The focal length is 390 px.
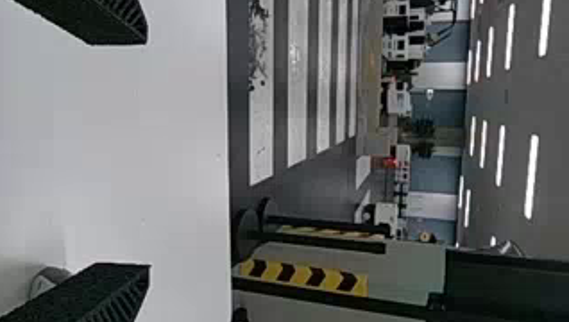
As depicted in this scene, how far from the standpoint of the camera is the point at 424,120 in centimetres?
1157.3

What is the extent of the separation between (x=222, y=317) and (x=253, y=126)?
196.1 cm

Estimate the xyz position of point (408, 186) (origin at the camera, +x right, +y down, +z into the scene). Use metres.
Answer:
(3.831, 0.796, 11.853)

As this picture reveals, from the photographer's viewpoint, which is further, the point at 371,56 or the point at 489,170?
the point at 489,170

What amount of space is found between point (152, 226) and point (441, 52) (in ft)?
40.445

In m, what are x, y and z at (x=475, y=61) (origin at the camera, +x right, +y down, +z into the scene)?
(5.304, -2.764, 10.543)

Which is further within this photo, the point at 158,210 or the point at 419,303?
the point at 419,303

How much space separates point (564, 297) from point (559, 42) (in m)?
4.728

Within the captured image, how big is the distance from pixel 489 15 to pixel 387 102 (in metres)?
3.741

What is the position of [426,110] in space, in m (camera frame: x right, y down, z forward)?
(4.294, -1.539, 11.541)

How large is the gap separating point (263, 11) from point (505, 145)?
258.39 inches

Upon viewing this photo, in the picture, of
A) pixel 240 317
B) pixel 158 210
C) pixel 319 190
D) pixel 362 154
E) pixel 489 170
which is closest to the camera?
pixel 158 210

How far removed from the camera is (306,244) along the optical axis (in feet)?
7.688

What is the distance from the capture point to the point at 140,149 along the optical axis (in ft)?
1.476

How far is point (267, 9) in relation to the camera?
2.658 m

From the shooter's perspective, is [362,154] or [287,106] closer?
[287,106]

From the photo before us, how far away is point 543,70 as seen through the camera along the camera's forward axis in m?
5.351

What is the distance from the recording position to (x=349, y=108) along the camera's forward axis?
5.746 meters

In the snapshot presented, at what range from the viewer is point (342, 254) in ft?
8.318

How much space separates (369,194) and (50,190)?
876.3 cm

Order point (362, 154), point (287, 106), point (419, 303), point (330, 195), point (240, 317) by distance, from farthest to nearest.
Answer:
point (362, 154) > point (330, 195) > point (287, 106) > point (240, 317) > point (419, 303)

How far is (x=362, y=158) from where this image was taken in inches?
284.47

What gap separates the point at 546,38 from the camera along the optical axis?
5270 mm
